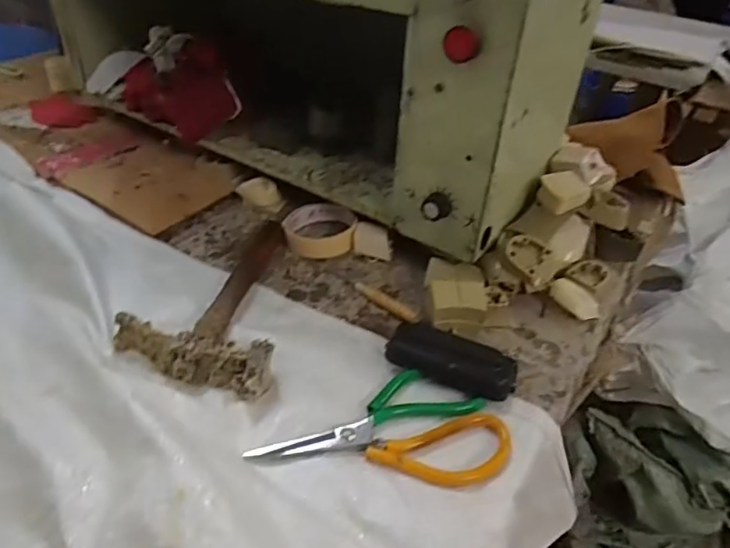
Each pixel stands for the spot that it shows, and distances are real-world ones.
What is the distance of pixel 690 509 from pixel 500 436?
0.492 metres

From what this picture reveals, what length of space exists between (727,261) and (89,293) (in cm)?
90.0

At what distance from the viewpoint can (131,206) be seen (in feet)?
2.219

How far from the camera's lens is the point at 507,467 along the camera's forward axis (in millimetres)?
413

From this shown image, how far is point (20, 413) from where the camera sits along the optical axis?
0.406 meters

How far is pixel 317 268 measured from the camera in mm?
605

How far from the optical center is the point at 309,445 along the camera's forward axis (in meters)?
0.416

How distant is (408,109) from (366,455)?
306 mm

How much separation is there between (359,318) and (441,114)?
20.4 cm

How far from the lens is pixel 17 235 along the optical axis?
1.861ft

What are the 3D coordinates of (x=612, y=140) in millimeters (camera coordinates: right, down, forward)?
(314, -169, 725)

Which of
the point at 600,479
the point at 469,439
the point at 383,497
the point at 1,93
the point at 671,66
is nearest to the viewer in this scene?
the point at 383,497

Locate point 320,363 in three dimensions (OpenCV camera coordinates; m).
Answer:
(-0.039, 0.078, 0.480)

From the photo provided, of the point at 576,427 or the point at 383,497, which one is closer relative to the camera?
the point at 383,497

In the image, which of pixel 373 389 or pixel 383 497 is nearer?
pixel 383 497

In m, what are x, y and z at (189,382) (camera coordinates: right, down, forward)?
(-0.146, 0.090, 0.450)

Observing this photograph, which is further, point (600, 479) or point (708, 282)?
point (708, 282)

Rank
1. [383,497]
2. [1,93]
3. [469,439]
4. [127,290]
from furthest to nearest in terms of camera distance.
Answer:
1. [1,93]
2. [127,290]
3. [469,439]
4. [383,497]

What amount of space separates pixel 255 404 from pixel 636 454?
564 mm

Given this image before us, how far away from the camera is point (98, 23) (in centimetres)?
83.7

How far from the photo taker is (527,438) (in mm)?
432

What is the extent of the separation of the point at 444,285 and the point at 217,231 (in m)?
0.295

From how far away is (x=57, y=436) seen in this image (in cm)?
38.8
